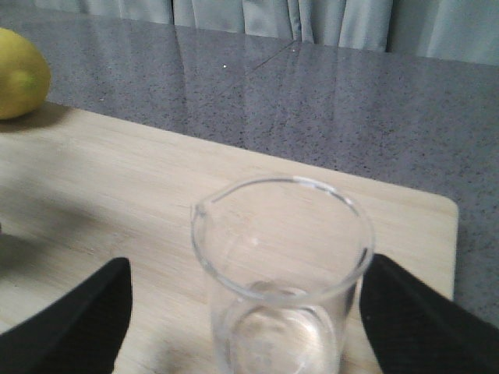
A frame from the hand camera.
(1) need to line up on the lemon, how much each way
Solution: Left 15.2 cm, then up 4.7 cm
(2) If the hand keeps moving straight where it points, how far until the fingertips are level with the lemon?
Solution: 17.3 cm
